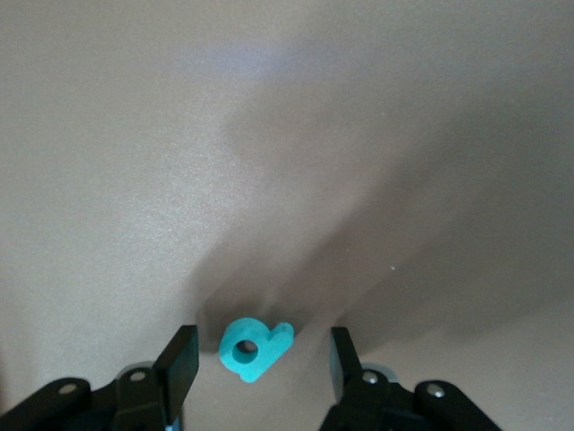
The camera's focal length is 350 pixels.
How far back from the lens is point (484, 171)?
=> 13.8 cm
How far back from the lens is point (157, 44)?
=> 13.9 cm
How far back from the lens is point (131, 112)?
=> 14.5 cm
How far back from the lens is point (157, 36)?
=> 13.8 cm
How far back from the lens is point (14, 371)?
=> 17.3 cm
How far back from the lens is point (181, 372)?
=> 13.4 cm
